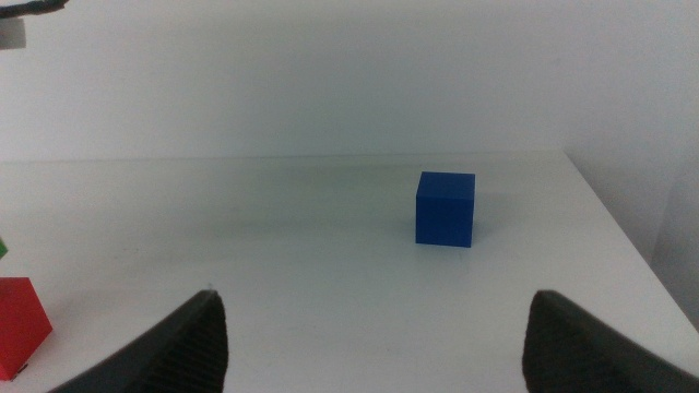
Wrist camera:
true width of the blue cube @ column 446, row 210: 49 millimetres
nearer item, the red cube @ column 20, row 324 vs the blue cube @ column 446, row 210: The red cube
